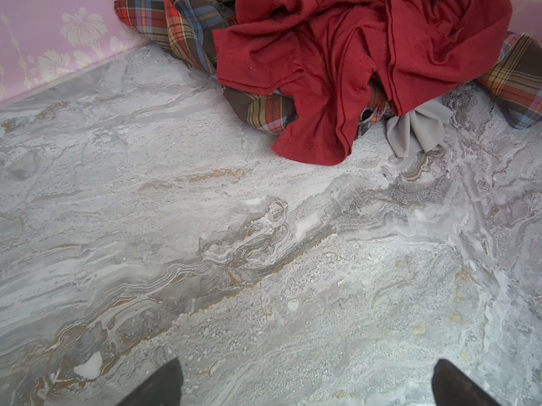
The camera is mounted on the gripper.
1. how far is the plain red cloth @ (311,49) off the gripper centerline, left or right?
0.9 centimetres to the right
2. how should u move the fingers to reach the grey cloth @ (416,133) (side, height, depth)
14.4 centimetres to the right, 3.8 centimetres up, 28.4 centimetres forward
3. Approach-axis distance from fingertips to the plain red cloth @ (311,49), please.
29.8 centimetres
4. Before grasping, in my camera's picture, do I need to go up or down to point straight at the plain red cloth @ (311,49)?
Up
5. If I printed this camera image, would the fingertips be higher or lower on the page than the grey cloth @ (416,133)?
Lower
